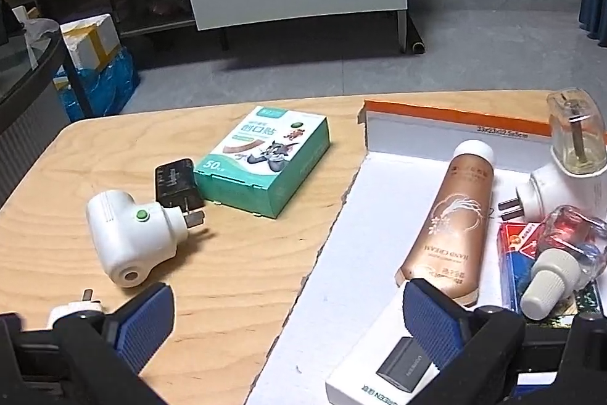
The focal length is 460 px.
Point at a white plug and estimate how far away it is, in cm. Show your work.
Position in the image: (136, 236)
Opposite edges: (126, 287), (147, 203)
Size in the image = √((147 − 126)² + (287 − 203)²) = 87 px
True size ≈ 6.0 cm
Distance from the camera = focal length × true size / size in the image = 460 × 6.0 / 87 = 31.7 cm
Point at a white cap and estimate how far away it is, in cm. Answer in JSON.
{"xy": [557, 273], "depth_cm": 21.3}
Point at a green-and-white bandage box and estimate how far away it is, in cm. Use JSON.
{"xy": [255, 170], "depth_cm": 34.6}
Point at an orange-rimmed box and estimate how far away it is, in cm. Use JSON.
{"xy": [413, 142], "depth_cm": 36.5}
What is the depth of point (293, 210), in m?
0.352
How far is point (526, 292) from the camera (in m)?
0.217
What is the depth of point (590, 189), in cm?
24.4
